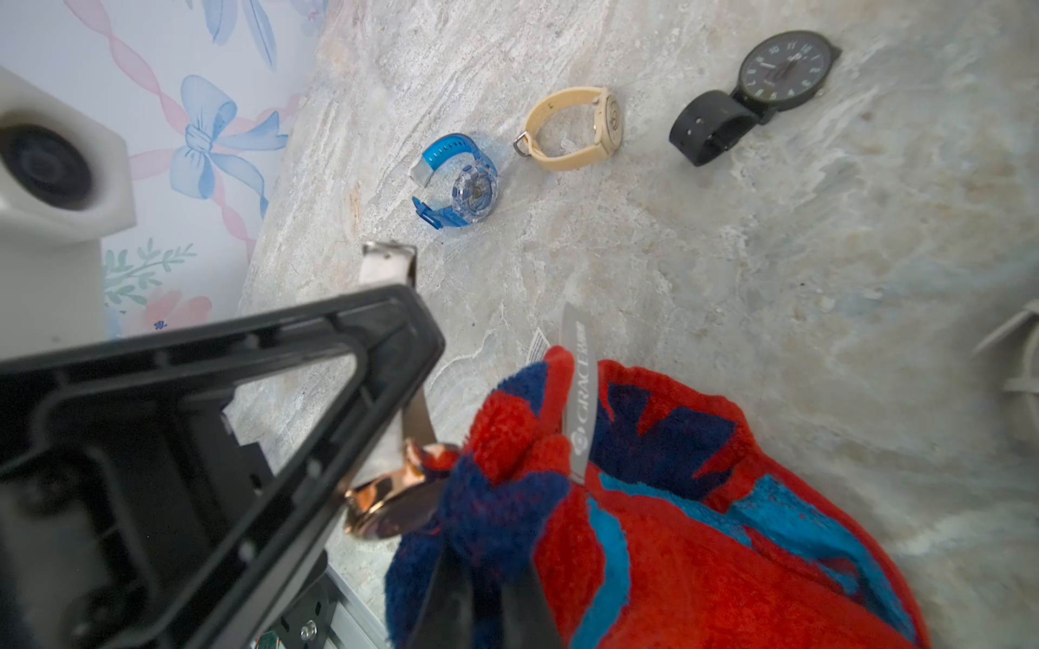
how wide is the beige watch @ x=571, y=98, more than 0.1 metres? Answer: no
